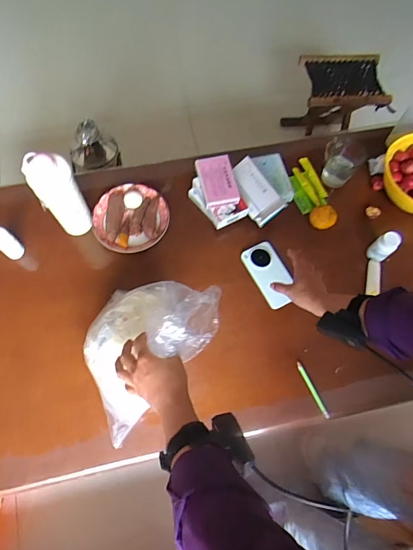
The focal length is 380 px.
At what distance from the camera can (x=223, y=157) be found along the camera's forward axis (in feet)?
2.619

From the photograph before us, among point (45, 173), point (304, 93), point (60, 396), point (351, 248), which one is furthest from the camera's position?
point (304, 93)

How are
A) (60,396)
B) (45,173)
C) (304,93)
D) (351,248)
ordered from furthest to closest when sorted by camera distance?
(304,93), (351,248), (60,396), (45,173)

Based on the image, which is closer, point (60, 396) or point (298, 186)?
point (60, 396)

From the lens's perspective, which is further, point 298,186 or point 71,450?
point 298,186

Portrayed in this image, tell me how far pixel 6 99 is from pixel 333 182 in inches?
52.00

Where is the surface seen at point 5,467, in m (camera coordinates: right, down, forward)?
(-0.354, 0.339, 0.667)

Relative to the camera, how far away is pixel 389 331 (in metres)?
0.479

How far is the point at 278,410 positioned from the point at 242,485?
44.0 centimetres

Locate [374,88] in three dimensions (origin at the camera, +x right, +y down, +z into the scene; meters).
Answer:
(0.457, -0.508, 1.036)

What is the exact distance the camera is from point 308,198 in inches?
32.81

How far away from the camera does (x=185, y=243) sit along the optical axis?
815 mm

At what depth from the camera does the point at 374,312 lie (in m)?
0.495

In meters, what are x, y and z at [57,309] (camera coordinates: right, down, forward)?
(-0.310, 0.071, 0.789)

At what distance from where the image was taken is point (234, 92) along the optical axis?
4.713ft

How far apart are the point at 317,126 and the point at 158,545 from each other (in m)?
1.315

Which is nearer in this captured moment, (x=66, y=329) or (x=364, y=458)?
(x=364, y=458)

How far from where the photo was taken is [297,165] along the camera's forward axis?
87.2 cm

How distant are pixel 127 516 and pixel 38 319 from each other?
583 mm

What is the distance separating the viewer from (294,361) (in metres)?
0.733

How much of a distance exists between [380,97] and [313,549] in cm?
104.4

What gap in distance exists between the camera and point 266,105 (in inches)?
59.94

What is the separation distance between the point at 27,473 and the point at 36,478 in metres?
0.018
